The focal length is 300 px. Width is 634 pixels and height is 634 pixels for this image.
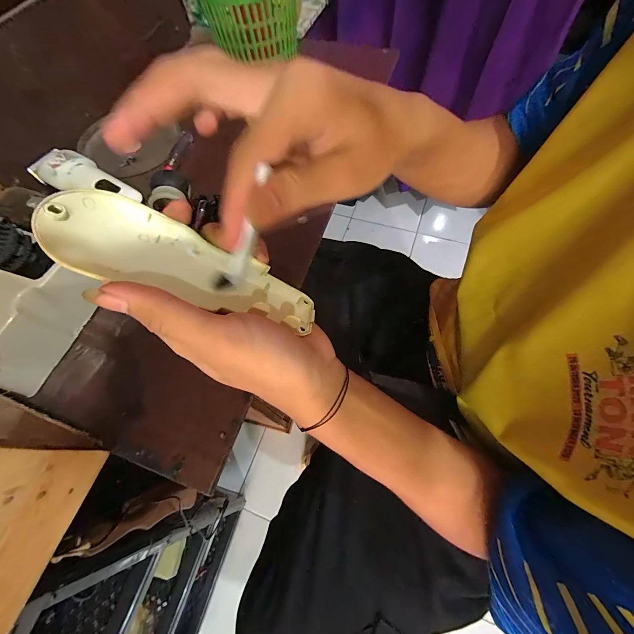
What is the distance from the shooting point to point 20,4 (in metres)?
0.323

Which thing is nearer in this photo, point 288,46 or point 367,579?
point 367,579

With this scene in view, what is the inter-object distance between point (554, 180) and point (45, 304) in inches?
16.69

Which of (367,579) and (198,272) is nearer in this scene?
(198,272)

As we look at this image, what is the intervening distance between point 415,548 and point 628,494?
225mm

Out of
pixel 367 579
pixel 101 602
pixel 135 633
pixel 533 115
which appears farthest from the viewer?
pixel 135 633

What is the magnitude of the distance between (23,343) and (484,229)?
0.419 metres

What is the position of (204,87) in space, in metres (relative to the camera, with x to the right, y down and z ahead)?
(-0.053, -0.108, 0.139)

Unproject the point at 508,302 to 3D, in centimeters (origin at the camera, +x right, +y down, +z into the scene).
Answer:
(16.4, -1.2, 25.5)

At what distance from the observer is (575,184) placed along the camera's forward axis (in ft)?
0.650

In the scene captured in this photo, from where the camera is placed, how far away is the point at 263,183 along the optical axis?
141mm

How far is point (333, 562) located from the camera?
1.084 ft

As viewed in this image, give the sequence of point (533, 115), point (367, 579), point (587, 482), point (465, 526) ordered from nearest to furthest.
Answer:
1. point (587, 482)
2. point (465, 526)
3. point (533, 115)
4. point (367, 579)

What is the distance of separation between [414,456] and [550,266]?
17.1cm

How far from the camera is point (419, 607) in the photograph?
286 millimetres

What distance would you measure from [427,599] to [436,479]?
190 millimetres

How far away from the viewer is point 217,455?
22.9 cm

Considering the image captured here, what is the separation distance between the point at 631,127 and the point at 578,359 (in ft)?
0.478

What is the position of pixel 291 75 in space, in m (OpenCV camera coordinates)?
(-0.011, -0.104, 0.128)

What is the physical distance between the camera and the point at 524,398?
0.217 meters

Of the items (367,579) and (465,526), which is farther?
(367,579)

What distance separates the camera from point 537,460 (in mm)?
194

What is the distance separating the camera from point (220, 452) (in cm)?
23.0
